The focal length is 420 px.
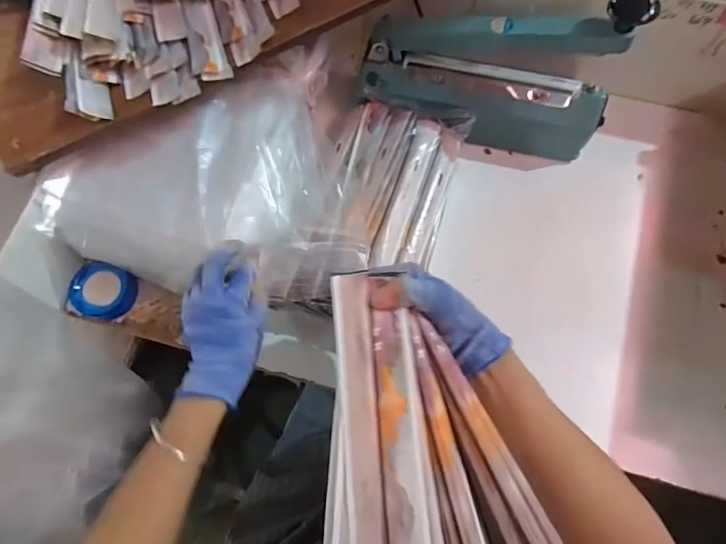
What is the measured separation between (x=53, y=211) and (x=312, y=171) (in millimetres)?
275

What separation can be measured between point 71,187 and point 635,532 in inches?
22.21

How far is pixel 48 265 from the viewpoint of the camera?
446 mm

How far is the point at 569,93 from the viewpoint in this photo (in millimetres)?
520

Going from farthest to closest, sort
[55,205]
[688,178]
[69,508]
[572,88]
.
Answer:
[688,178] → [572,88] → [55,205] → [69,508]

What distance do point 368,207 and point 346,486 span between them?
11.89 inches

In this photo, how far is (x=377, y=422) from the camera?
0.984ft

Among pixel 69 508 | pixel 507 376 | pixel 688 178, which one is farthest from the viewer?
pixel 688 178

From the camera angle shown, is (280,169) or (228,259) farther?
(280,169)

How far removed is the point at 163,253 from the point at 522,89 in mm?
464

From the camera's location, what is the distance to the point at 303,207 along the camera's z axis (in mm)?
467

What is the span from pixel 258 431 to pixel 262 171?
599 millimetres

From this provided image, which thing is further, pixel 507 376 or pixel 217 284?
pixel 217 284

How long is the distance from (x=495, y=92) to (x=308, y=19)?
246 millimetres

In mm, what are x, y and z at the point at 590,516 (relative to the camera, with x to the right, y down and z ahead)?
(155, 169, 294)

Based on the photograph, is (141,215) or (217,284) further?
(141,215)

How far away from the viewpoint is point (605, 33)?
0.459 metres

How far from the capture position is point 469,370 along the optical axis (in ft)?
1.152

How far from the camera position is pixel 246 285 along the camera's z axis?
1.281 ft

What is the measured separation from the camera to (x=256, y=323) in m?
0.399

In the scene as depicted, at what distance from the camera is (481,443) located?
305 mm

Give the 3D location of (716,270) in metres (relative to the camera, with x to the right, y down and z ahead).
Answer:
(0.439, 0.000, 0.548)

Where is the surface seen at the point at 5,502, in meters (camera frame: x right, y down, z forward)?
(-0.307, 0.198, 0.340)
